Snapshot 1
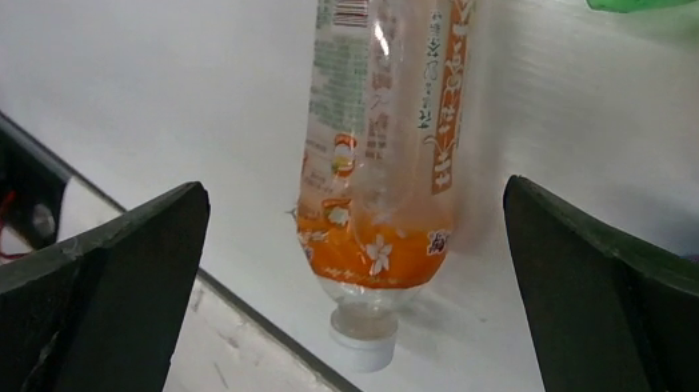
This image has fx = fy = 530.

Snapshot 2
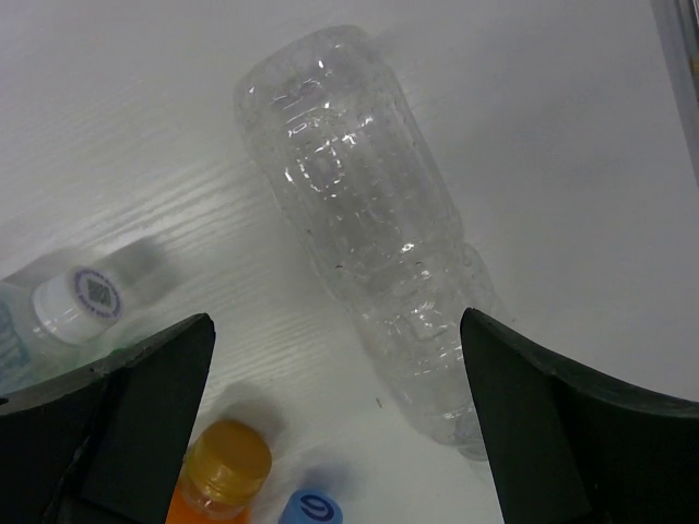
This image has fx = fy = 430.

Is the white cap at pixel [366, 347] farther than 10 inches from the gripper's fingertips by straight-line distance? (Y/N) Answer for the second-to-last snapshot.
N.
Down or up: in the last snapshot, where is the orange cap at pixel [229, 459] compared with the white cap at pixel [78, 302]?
Down.
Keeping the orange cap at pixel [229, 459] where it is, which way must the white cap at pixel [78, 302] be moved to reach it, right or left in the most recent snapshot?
Right.
